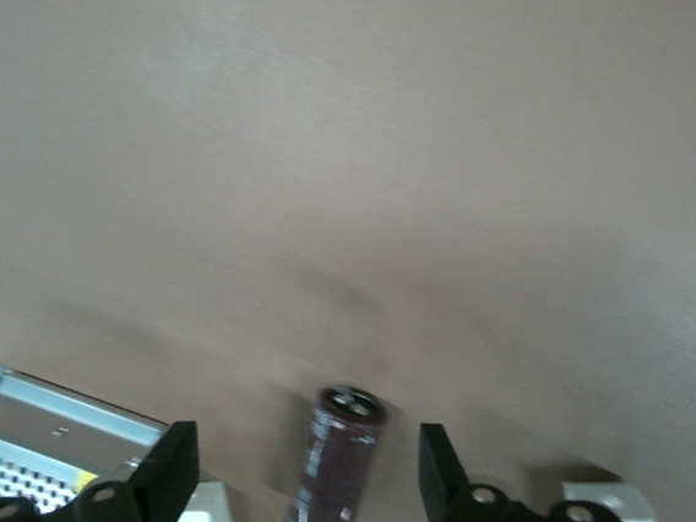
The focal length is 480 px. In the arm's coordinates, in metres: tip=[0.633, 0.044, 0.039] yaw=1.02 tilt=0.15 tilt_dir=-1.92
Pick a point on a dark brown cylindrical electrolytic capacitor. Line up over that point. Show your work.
Dark brown cylindrical electrolytic capacitor: pixel (348, 418)
Spot straight below the gripper: (319, 428)
Gap right in the image ~ 0.011 m
Gap up in the image ~ 0.005 m
Image right, in the arm's axes = (cos(yaw), sin(yaw)) = (cos(1.02), sin(1.02)) = (0.523, 0.852)
Image up, in the arm's axes = (-sin(yaw), cos(yaw)) = (-0.852, 0.523)
Move = gap right * image right + gap up * image up = 0.011 * (0.523, 0.852) + 0.005 * (-0.852, 0.523) = (0.001, 0.012) m
New position = tip + move = (0.633, 0.044) + (0.001, 0.012) = (0.634, 0.056) m
Distance to move = sqrt(0.001**2 + 0.012**2) = 0.012 m
Lined up before the move (within 0.02 m)? 0.012 < 0.02, so yes
